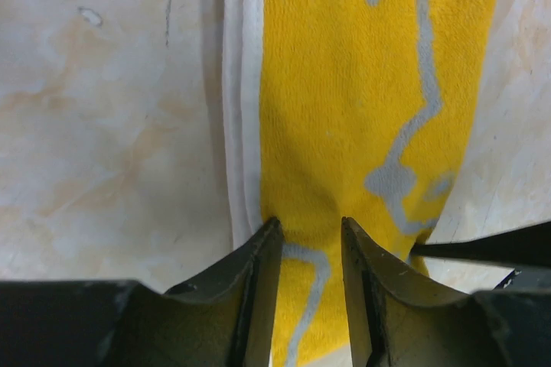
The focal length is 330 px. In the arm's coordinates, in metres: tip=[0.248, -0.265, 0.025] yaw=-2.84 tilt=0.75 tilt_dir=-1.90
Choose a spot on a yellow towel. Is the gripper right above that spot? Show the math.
Yellow towel: at (370, 69)
Where the gripper would land: (304, 223)
Error right in the image ≈ 0.031 m
Error up in the image ≈ 0.068 m
Image right, in the arm's axes = (cos(yaw), sin(yaw)) = (cos(-2.84), sin(-2.84)) = (-0.955, -0.297)
Image up, in the arm's axes = (-sin(yaw), cos(yaw)) = (0.297, -0.955)
Move = error right * image right + error up * image up = 0.031 * (-0.955, -0.297) + 0.068 * (0.297, -0.955) = (-0.009, -0.074) m
Goal = tip + move = (0.248, -0.265) + (-0.009, -0.074) = (0.239, -0.339) m
Distance to move = sqrt((-0.009)^2 + (-0.074)^2) = 0.075 m
Lined up (within 0.02 m)? 0.075 >= 0.02, so no
